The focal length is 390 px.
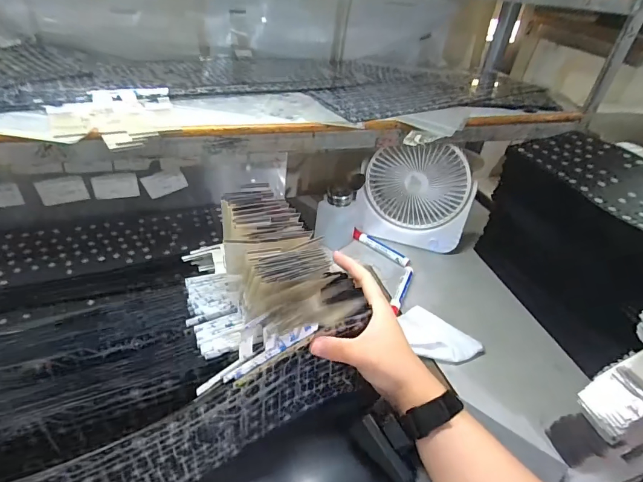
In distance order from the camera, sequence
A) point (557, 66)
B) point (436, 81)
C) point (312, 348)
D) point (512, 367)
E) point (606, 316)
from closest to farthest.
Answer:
1. point (312, 348)
2. point (606, 316)
3. point (512, 367)
4. point (436, 81)
5. point (557, 66)

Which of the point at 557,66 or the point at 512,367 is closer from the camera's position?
the point at 512,367

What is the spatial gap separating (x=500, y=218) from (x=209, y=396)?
542 millimetres

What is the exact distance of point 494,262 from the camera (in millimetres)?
685

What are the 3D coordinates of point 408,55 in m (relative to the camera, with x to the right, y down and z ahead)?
(0.174, -0.369, 0.780)

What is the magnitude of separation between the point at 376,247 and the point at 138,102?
0.429m

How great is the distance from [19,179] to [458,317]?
2.175 ft

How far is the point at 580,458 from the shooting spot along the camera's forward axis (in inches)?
16.10

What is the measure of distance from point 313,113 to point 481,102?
0.909 feet

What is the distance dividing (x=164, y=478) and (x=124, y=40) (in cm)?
61.6

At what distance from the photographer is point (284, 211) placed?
12.86 inches

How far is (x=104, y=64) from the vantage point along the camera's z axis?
0.528 m

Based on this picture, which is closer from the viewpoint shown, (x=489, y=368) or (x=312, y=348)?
(x=312, y=348)

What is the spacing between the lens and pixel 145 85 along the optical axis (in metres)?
0.480

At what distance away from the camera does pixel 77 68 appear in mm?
500

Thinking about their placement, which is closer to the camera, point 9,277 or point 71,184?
point 9,277

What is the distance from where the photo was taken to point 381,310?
410 millimetres

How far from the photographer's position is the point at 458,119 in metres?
0.510

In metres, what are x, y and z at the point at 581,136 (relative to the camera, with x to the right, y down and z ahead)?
(0.396, -0.159, 0.595)

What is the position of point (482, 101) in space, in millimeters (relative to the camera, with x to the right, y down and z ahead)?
(241, -209, 585)

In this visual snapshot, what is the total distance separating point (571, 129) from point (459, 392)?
441mm

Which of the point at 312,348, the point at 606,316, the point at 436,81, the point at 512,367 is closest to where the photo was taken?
the point at 312,348

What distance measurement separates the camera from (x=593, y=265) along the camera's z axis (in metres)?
0.474
